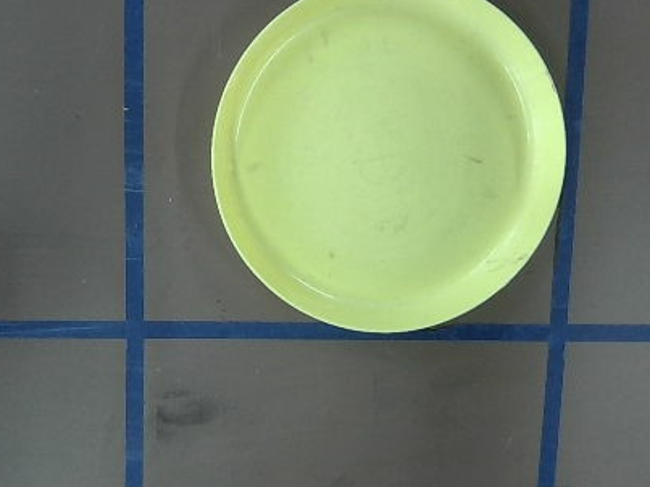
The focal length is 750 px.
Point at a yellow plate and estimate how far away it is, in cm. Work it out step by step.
Pixel: (389, 154)
Edge pixels: (212, 153), (565, 153)
Span in the image = 565 - 212 = 353 px
True span ≈ 18.7 cm
Distance from the camera = focal length × true span / span in the image = 750 × 18.7 / 353 = 39.7 cm
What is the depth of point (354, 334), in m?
0.418
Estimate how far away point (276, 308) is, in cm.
41.5
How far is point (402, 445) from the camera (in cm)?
42.8
